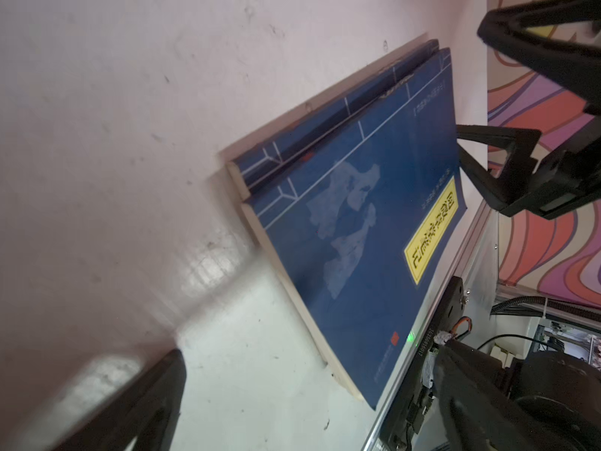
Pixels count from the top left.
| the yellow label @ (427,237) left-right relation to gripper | Right |
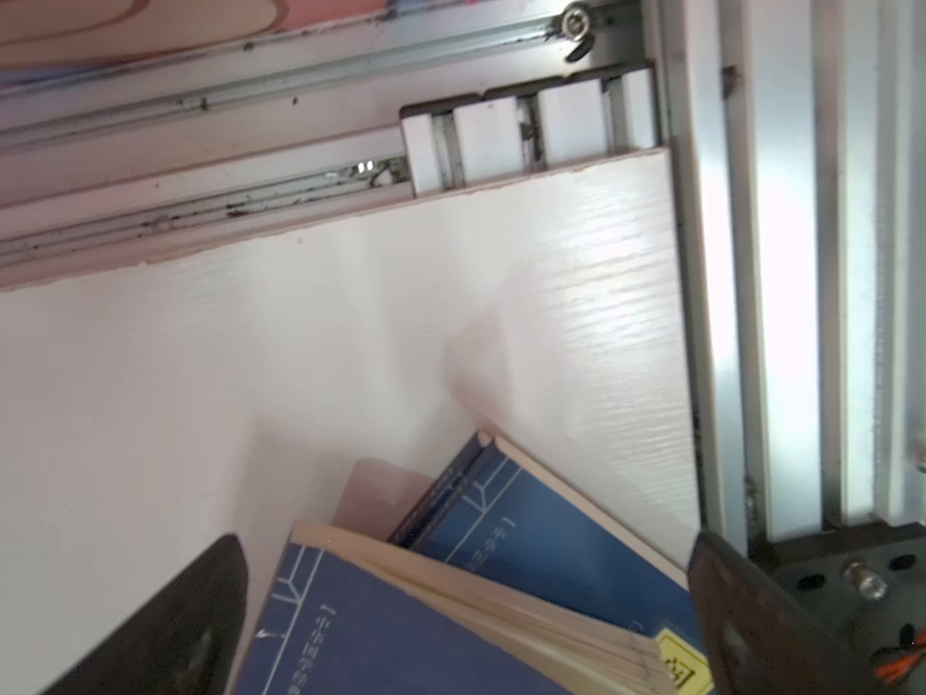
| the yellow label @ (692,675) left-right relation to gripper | Right |
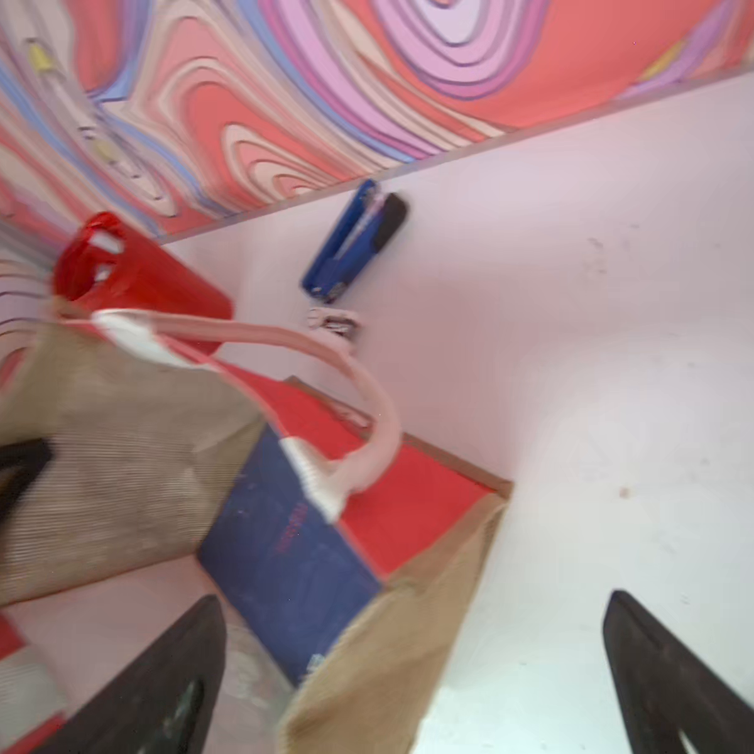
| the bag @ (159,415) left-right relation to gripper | Left |
